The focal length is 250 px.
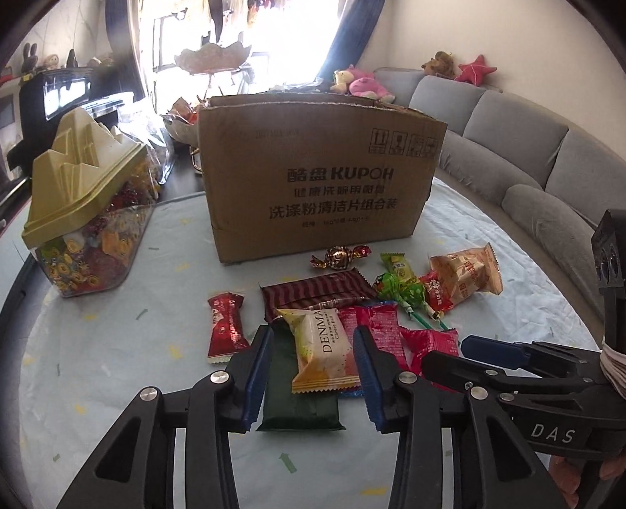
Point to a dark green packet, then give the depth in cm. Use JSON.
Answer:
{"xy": [299, 401], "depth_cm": 13.0}

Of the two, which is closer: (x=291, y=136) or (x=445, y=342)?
(x=445, y=342)

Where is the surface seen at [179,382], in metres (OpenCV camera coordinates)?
(-0.095, 0.089, 0.138)

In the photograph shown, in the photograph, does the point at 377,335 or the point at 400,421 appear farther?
the point at 377,335

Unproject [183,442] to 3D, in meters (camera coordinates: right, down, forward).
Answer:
(-0.083, 0.118, 0.106)

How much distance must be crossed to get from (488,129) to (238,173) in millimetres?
1679

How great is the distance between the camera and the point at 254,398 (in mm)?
72

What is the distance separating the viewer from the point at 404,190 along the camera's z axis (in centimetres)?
23.4

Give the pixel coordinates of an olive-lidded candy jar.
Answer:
(84,172)

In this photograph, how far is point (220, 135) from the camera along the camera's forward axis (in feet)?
0.495

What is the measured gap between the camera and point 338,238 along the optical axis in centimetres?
25.4

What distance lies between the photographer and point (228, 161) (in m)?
0.166

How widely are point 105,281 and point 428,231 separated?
39.5cm

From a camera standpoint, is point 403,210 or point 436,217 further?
point 436,217

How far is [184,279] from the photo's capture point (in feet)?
0.702

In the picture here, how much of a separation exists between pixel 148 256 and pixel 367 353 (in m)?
0.256

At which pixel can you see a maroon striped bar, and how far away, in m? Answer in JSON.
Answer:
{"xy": [316, 294], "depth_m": 0.198}

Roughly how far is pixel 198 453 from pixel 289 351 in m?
0.123

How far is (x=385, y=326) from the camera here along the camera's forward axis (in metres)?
0.174

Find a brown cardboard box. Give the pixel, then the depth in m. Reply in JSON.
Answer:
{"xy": [316, 176], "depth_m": 0.198}

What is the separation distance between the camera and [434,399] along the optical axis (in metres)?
0.059
